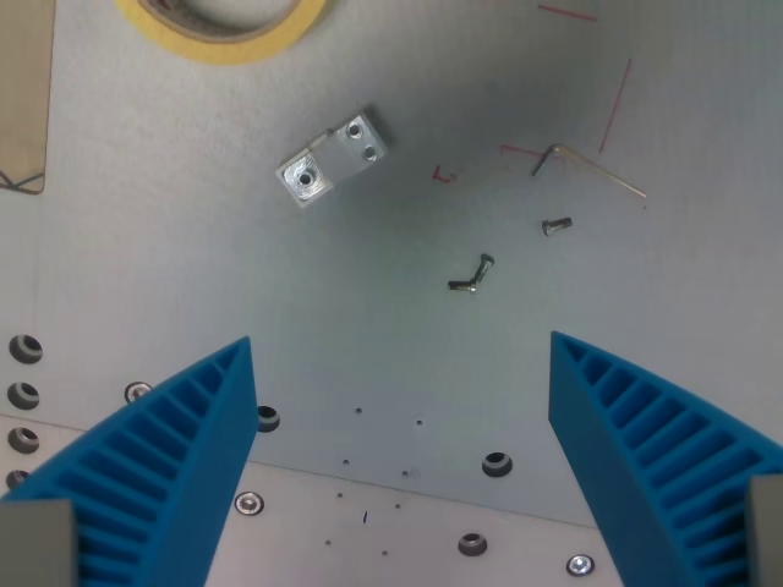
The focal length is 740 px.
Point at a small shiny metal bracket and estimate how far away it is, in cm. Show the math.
Pixel: (333, 158)
Edge pixels: (285, 188), (375, 131)
Apparent size = sqrt((375 - 285)**2 + (188 - 131)**2) = 107 px
Physical size ~ 5.3 cm
Depth = focal length * physical size / apparent size = 740 * 5.3 / 107 = 36.7 cm
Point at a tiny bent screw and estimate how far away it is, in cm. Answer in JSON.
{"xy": [485, 265], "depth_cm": 39.0}
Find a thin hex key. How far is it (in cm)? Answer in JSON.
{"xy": [595, 165], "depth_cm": 37.3}
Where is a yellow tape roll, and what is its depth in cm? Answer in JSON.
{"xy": [233, 44], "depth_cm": 30.5}
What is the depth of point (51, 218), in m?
0.385
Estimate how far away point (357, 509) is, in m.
0.455
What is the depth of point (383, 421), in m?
0.431
